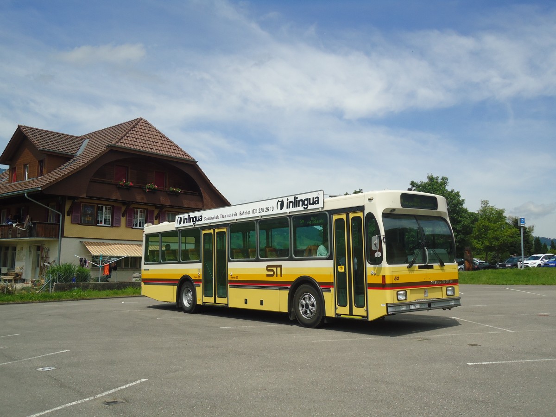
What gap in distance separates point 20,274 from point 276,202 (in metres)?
29.3

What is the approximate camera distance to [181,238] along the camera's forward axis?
668 inches

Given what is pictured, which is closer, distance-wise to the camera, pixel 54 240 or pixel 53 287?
pixel 53 287

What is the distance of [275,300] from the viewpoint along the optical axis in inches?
510

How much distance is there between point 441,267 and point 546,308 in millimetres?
6291

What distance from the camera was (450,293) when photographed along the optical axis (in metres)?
11.4

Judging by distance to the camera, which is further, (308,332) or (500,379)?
(308,332)

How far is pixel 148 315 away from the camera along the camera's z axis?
1605 centimetres

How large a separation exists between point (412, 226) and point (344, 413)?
646 cm

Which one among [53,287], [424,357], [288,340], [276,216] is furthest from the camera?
[53,287]

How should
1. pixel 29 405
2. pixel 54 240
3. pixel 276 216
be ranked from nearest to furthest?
pixel 29 405, pixel 276 216, pixel 54 240

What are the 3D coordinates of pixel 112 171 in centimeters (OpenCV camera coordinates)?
(-1182, -266, 3744)

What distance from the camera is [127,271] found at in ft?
126

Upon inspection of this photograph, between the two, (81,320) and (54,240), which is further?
(54,240)

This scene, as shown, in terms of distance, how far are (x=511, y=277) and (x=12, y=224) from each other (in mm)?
33061

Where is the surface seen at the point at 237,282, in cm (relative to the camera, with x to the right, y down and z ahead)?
(-111, 204, 1438)

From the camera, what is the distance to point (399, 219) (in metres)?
10.9

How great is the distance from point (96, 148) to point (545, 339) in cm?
3382

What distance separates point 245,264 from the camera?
14.1m

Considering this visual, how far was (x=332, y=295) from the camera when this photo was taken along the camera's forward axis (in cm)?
1133

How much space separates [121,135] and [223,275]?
25.8 m

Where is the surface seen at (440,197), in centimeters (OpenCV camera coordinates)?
(370, -25, 1191)

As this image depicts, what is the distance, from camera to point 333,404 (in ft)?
18.2
